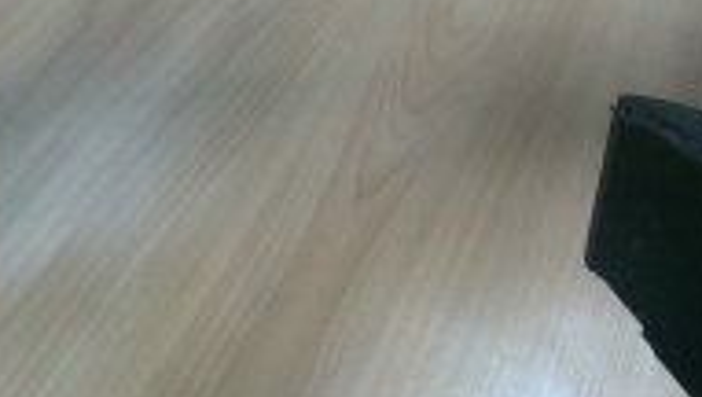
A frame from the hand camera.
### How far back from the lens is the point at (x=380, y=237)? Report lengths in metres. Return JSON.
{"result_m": 0.285}

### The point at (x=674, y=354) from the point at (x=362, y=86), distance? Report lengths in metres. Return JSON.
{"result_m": 0.234}

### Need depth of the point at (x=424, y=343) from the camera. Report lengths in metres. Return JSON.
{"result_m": 0.268}

